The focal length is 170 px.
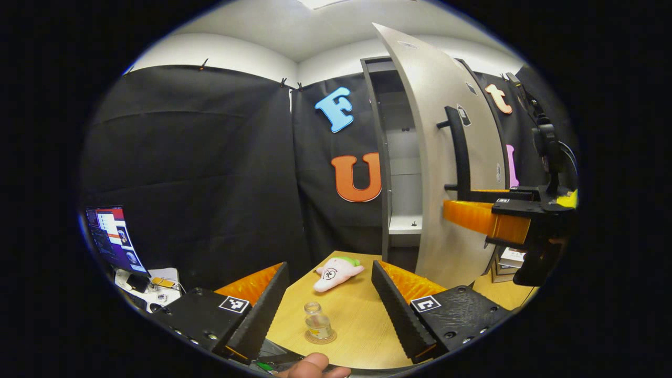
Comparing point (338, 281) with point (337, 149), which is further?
point (337, 149)

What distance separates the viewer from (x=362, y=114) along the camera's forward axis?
0.895 m

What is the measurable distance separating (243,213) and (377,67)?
3.055ft

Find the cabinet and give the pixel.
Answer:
[391, 157]

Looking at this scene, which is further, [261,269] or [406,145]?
[261,269]

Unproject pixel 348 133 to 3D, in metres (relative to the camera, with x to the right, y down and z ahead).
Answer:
(0.083, -0.390, 0.935)

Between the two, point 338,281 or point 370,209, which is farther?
point 370,209

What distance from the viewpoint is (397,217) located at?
1.853ft

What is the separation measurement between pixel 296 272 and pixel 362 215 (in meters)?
0.618

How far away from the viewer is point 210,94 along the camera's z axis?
541 millimetres

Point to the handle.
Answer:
(460, 157)

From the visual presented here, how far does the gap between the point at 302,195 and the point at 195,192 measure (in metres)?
0.652

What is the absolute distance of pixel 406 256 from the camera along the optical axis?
57.0cm

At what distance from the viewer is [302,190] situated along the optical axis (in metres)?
1.048

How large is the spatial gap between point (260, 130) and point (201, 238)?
732 millimetres

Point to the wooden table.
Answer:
(362,320)

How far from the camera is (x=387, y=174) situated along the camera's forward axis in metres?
0.421

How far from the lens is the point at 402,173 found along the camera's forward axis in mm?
634

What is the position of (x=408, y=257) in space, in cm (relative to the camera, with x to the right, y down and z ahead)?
(28.4, 29.1, 55.8)

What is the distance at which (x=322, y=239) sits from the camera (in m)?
1.053
